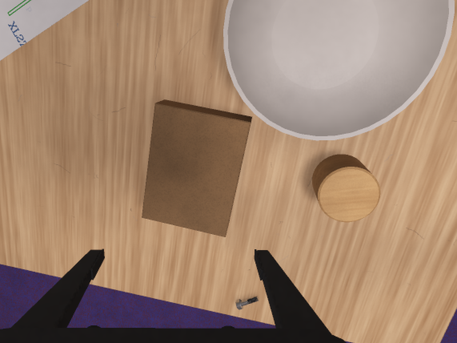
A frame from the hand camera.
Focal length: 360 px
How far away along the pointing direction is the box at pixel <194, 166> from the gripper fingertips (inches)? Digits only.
5.0
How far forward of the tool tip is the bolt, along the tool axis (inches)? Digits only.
5.7
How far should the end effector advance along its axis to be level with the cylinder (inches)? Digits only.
3.8
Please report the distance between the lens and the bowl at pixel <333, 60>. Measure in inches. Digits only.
10.4
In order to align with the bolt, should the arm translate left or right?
right
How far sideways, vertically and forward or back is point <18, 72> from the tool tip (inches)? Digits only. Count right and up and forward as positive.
(-6.0, 3.2, 7.2)
